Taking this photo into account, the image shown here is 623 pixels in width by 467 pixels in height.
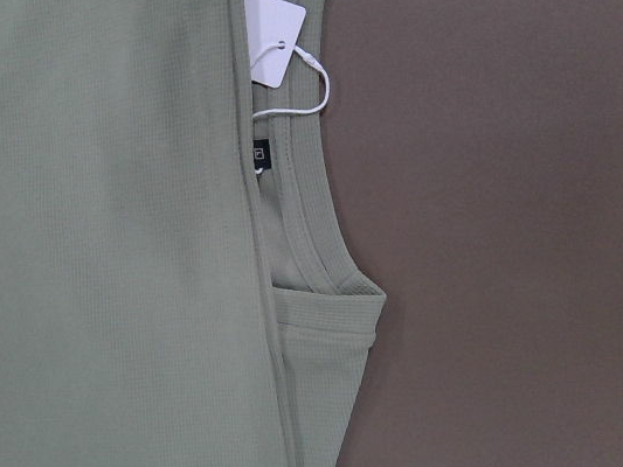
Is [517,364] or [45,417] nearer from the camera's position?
[517,364]

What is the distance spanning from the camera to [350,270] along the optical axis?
0.267 m

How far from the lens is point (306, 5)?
0.862ft

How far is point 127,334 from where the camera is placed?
288mm

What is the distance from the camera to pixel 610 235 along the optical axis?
250 millimetres

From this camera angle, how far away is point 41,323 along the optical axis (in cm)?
29.7

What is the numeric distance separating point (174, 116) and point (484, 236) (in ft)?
0.539

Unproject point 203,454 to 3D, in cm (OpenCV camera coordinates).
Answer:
(-5.7, 11.9, 28.5)

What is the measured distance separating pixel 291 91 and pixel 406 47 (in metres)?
0.058

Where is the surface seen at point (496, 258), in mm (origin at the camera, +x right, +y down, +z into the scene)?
(87, 12, 259)

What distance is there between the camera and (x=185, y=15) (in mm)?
270

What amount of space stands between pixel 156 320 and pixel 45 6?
0.176 meters

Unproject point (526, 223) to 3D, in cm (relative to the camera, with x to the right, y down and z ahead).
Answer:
(10.0, -0.5, 25.5)

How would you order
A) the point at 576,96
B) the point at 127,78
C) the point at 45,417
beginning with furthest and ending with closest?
the point at 45,417 > the point at 127,78 > the point at 576,96

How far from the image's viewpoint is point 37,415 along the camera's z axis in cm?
30.3

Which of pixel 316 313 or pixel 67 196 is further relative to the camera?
pixel 67 196

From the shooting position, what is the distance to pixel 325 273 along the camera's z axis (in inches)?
10.62

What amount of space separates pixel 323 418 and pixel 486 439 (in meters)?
0.081

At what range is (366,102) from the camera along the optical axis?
26.4cm

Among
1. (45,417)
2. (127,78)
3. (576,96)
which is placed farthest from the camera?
(45,417)

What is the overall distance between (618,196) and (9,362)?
0.329 metres

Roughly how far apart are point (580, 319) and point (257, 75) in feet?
0.633

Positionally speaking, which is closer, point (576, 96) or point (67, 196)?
point (576, 96)
